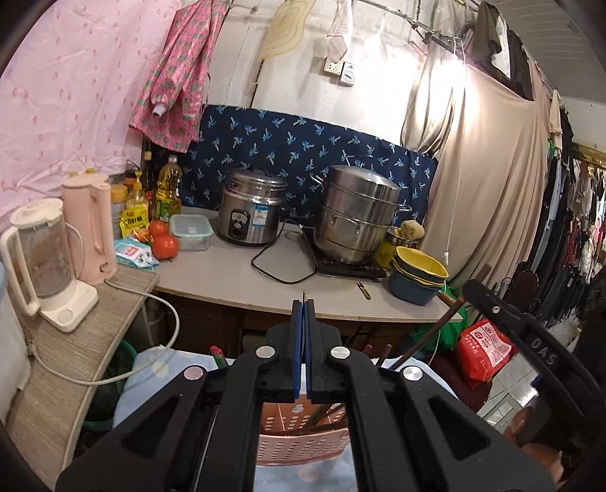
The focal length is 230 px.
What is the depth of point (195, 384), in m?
0.058
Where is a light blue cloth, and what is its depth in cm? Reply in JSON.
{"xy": [137, 390], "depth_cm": 27.3}
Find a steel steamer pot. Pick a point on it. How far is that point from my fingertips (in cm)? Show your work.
Where the fingertips would meet: at (303, 306), depth ≈ 13.1 cm
Steel steamer pot: at (358, 202), depth ≈ 73.0 cm
Ahead = object depth - fingertip depth = 73.0 - 13.1 = 59.9 cm
Right of the fingertips ≈ 17.9 cm
Down from the fingertips ≈ -17.4 cm
Total distance = √(ahead² + right² + down²) = √(59.9² + 17.9² + (-17.4)²) = 64.9 cm
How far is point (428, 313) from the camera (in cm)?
73.5
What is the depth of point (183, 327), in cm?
71.9
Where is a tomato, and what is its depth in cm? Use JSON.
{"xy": [165, 246], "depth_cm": 60.7}
